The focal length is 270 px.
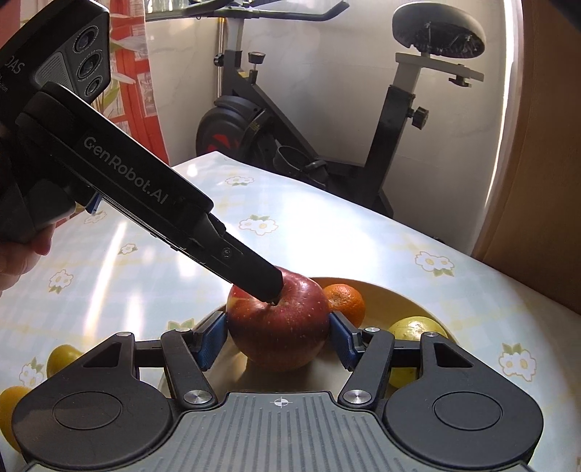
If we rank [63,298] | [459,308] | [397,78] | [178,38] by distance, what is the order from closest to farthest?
[459,308] < [63,298] < [397,78] < [178,38]

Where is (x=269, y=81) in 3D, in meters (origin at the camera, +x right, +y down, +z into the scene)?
(-0.041, -0.751, 1.008)

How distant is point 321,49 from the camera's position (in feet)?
2.563

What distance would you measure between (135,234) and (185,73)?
103.8 centimetres

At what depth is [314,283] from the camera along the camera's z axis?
0.447ft

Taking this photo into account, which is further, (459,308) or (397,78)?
(397,78)

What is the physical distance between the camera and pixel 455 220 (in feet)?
2.588

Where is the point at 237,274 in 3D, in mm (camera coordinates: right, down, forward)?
(-17, 8, 112)

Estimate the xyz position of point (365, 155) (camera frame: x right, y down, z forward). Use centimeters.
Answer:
(31.6, -36.4, 91.6)

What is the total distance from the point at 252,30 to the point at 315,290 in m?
1.256

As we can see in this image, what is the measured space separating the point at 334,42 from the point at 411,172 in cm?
54.6

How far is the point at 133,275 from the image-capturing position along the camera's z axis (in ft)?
0.851

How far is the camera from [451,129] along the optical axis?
2.136 ft

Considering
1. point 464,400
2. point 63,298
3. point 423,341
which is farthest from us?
point 63,298

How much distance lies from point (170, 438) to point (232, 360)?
0.140 m

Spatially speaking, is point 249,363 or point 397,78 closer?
point 249,363

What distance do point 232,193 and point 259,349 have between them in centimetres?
30.0

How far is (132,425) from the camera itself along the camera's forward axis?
4.3 cm

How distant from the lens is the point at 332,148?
997 mm

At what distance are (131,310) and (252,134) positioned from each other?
727mm

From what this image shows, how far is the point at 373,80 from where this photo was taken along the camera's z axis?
73.6 centimetres

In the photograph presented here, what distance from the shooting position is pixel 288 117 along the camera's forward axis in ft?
3.456

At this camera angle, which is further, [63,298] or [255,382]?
[63,298]
